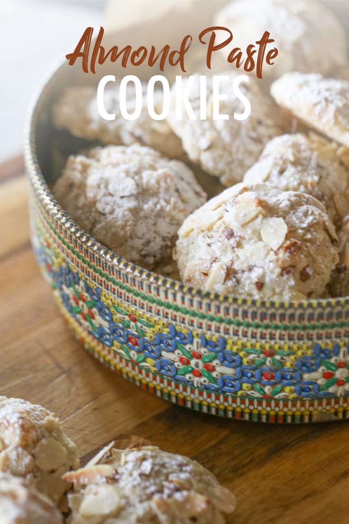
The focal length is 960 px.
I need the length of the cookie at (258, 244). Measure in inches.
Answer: Roughly 2.0 inches.
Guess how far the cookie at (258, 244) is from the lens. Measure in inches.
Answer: Roughly 11.8 inches.
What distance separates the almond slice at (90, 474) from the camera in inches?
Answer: Roughly 11.0 inches.
